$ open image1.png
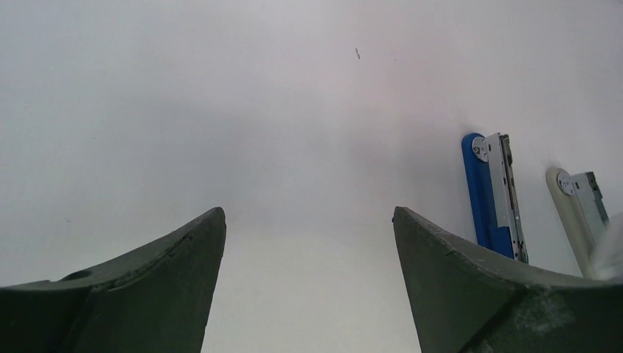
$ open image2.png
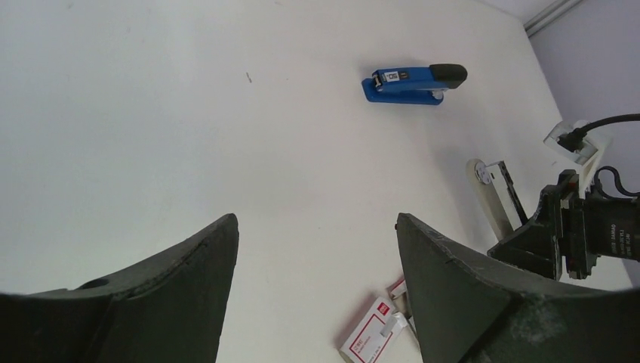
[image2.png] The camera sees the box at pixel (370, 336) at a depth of 300 mm.
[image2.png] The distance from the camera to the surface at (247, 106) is 338 mm.
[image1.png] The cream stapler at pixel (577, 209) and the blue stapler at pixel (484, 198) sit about 135 mm from each other.
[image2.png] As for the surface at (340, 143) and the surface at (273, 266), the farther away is the surface at (340, 143).
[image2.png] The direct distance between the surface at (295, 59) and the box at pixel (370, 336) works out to 313 mm.
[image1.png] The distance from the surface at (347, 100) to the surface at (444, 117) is 116 mm.
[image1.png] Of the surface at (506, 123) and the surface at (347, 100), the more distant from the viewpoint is the surface at (506, 123).
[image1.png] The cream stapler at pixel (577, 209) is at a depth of 356 mm.
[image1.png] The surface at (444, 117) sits 343 mm from the camera.
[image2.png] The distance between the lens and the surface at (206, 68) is 330 mm.
